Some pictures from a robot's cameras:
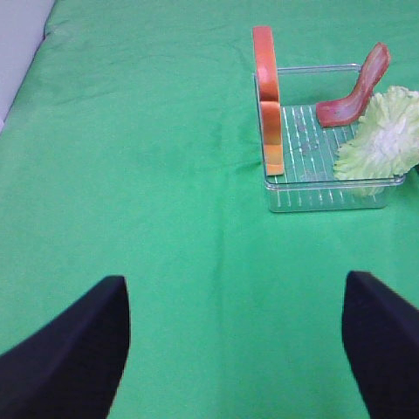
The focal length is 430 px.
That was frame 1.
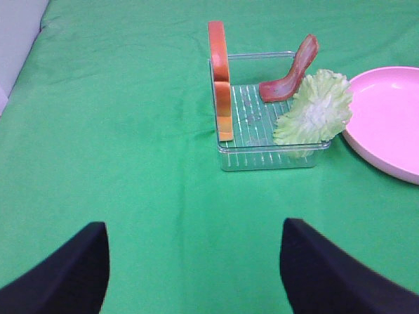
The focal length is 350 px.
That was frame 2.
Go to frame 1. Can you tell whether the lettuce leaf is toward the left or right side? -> right
